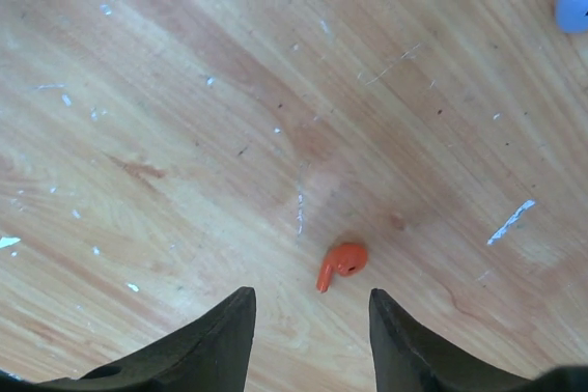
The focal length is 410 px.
how far is the hand from the earbud at <577, 16> at the finger tips
Use centimetres. Digits only.
12.3

